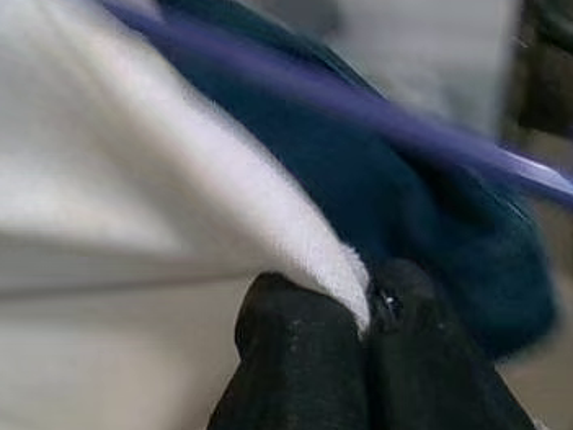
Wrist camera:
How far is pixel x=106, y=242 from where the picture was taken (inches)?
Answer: It's roughly 4.1 in from the lens.
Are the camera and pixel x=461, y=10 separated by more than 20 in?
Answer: No.
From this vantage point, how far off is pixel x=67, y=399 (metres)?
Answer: It's 0.127 m away.
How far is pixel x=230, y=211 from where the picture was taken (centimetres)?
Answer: Somewhere near 8.9 cm.
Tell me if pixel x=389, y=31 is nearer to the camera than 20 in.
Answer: Yes.
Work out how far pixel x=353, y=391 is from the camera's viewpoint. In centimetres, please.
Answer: Roughly 6.8 cm from the viewpoint.
